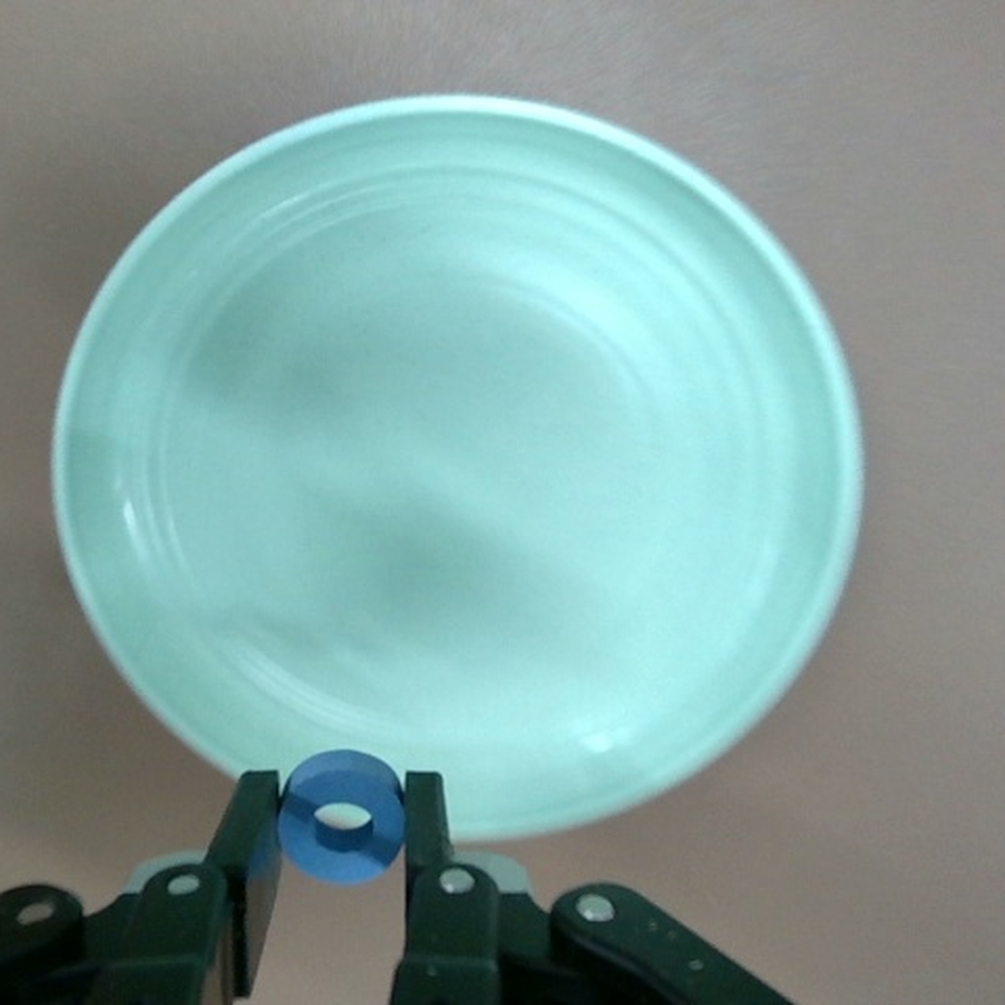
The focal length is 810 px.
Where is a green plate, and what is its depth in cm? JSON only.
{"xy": [449, 419], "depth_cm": 21.4}
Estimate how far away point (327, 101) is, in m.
0.191
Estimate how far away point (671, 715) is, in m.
0.228
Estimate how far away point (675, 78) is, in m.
0.184
